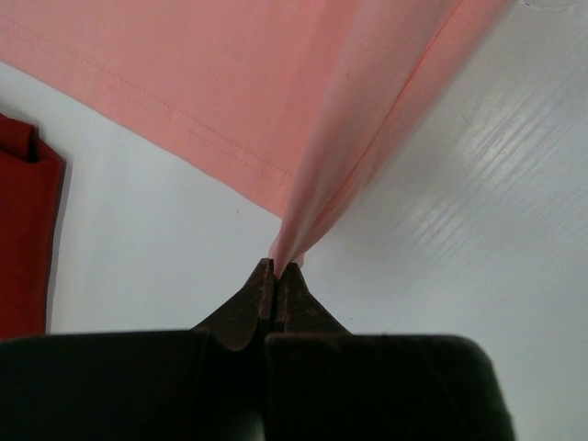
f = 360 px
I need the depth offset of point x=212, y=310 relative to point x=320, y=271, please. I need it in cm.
4.0
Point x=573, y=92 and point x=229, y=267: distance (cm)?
18.7
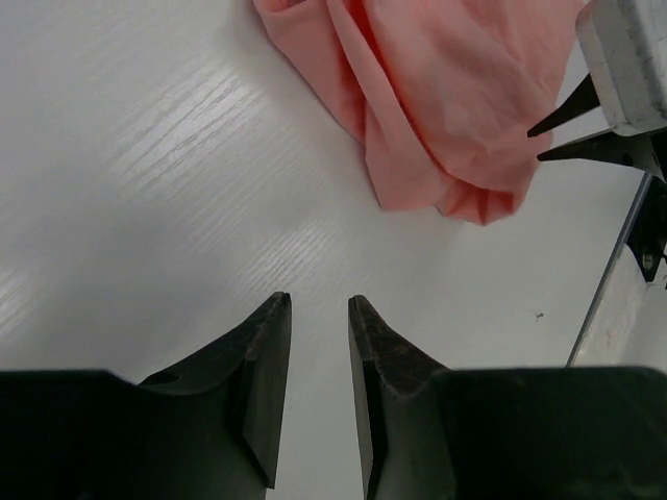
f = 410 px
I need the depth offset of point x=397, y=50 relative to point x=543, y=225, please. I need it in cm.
-14.4
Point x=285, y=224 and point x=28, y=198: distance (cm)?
11.7
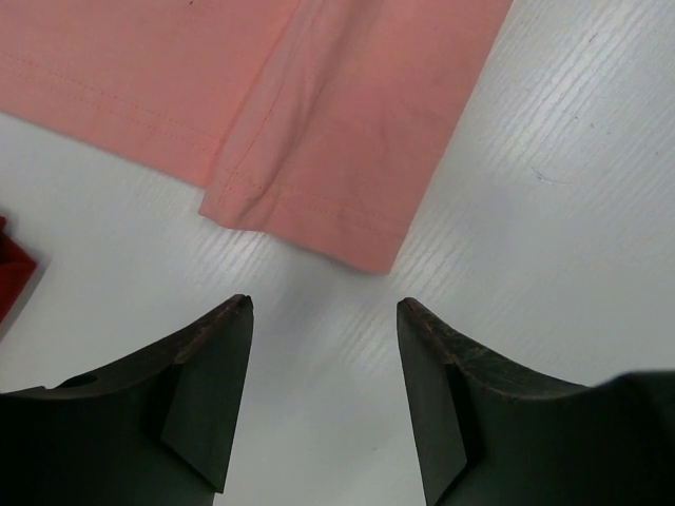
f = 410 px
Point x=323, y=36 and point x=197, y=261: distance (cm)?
11.8
